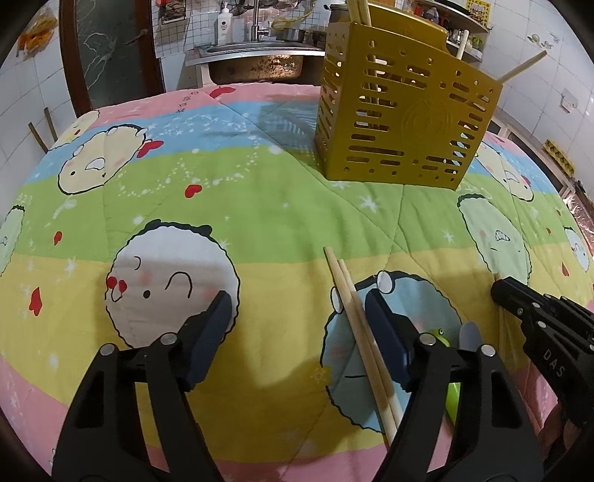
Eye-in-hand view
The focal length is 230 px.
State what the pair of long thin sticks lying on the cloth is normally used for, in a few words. picking up food
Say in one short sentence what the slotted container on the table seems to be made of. It seems to be made of plastic.
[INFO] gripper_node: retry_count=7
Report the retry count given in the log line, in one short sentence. The retry count is 7.
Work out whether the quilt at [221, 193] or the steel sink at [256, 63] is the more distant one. the steel sink
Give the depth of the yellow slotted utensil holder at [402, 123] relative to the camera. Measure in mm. 146 mm
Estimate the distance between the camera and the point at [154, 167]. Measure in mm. 178 mm
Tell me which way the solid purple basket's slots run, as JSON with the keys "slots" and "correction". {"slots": "horizontal", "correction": "the basket is mustard yellow, not purple"}
